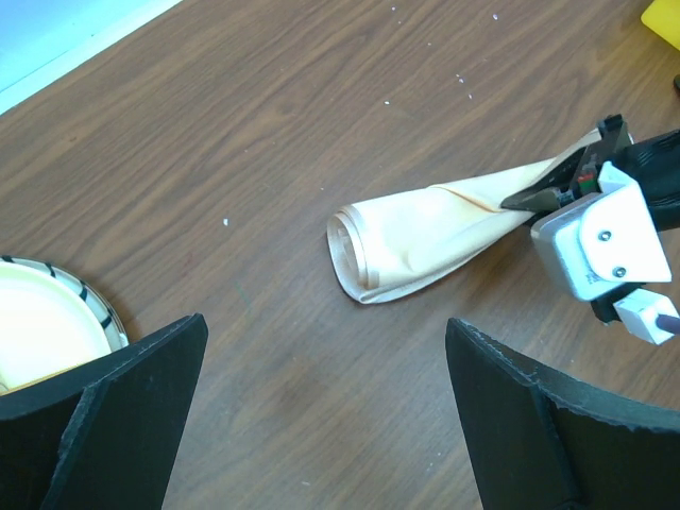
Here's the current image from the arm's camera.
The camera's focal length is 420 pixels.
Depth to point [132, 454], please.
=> ~3.8 in
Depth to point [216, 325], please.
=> ~13.0 in
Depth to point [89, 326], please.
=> ~11.6 in
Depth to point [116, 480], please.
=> ~3.6 in
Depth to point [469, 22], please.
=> ~17.1 in
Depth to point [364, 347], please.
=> ~13.3 in
